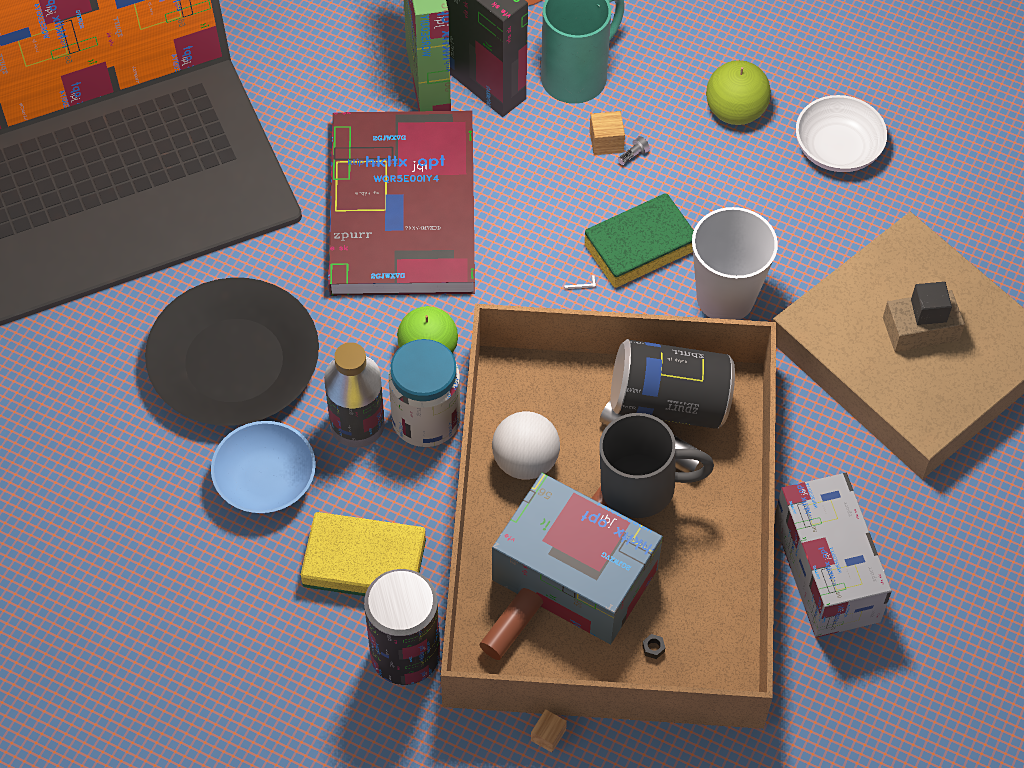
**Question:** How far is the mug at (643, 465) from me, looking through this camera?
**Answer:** About 215 cm

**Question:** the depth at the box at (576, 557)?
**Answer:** About 205 cm

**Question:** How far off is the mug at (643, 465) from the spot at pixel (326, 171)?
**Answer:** About 50 cm

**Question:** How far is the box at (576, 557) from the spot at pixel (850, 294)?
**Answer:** About 43 cm

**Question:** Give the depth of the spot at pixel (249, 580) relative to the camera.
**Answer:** About 212 cm

